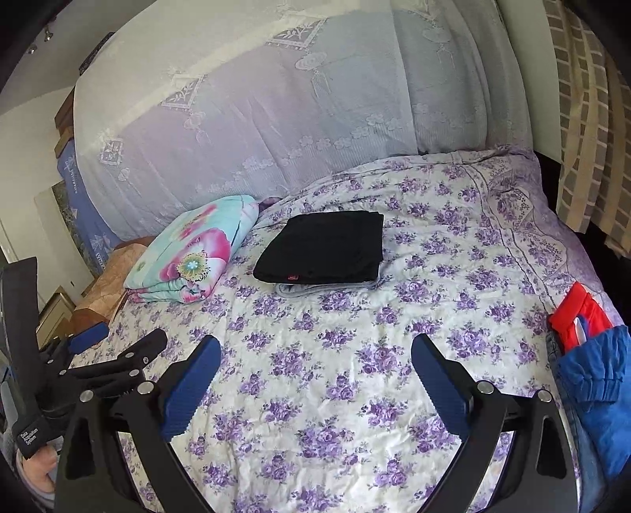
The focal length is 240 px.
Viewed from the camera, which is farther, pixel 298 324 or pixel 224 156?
pixel 224 156

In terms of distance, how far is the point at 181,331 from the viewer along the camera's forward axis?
0.528 meters

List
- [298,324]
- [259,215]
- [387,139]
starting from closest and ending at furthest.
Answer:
[298,324], [387,139], [259,215]

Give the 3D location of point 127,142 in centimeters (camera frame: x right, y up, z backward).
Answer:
(-80.0, 53.4, -68.5)

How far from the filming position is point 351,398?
1.084 feet

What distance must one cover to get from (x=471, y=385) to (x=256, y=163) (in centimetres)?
86.2

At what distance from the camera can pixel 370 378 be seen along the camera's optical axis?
35.0 cm

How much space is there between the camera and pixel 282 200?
2.740ft

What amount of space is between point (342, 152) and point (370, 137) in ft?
0.338

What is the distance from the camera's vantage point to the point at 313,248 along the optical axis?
544mm

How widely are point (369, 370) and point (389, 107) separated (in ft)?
2.170

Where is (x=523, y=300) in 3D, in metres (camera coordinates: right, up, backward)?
(0.404, -0.062, -0.347)

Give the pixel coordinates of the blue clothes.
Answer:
[595,387]

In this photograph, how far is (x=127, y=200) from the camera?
87.0cm

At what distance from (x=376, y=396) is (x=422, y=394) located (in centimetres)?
7.0

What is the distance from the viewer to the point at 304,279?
516 mm

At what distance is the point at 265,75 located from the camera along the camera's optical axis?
0.569 meters

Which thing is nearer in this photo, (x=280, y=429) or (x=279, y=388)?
(x=280, y=429)
